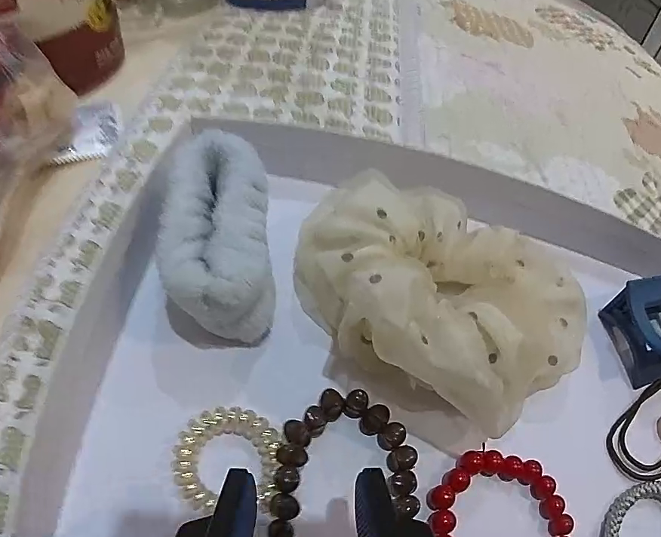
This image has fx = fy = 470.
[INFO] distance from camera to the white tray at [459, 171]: 0.229 m.
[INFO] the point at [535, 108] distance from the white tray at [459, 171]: 0.176 m.
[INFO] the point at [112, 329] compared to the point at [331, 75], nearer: The point at [112, 329].
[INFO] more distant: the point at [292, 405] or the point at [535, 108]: The point at [535, 108].
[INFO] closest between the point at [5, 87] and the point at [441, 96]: The point at [5, 87].
